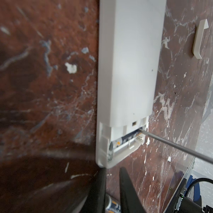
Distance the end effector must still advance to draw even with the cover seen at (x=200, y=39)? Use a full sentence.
The forward offset of the cover seen at (x=200, y=39) from the gripper's fingertips along the tool axis is 17.1 cm.
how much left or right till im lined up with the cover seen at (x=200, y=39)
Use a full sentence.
The sideways correction needed to align the end effector with the cover seen at (x=200, y=39) is 15.6 cm to the right.
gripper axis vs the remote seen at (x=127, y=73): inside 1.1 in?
no
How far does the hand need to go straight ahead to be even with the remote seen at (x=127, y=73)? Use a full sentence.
Moving straight along its axis, the tool tip reaches the level of the remote seen at (x=127, y=73) after 1.2 cm.
